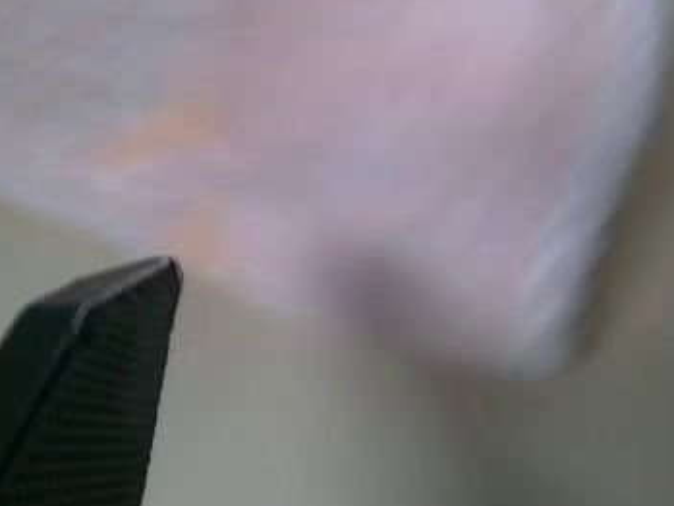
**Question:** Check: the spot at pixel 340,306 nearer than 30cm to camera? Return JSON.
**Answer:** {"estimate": true}

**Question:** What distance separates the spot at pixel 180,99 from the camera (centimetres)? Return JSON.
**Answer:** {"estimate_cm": 19.6}

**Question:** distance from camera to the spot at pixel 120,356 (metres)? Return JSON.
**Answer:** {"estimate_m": 0.082}

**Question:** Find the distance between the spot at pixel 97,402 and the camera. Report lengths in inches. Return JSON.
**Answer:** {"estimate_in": 2.9}

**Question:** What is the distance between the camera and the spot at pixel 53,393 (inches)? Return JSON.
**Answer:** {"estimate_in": 2.6}

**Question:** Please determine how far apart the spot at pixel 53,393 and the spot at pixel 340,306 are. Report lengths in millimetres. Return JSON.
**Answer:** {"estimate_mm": 89}

